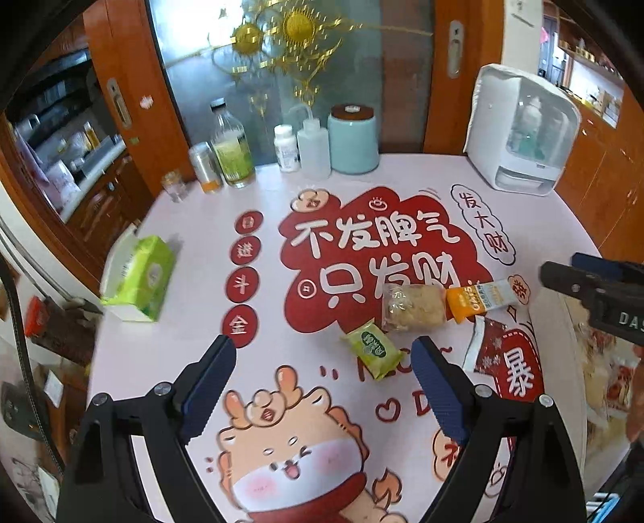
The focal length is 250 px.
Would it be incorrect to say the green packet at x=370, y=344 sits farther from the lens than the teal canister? Yes
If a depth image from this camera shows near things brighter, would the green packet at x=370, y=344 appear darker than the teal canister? No
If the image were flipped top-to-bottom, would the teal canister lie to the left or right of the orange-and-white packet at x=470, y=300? Left
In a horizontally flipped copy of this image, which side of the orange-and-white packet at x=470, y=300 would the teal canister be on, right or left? Right
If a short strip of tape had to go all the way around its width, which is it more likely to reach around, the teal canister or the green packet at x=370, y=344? The green packet
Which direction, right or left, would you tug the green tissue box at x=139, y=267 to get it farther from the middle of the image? Left
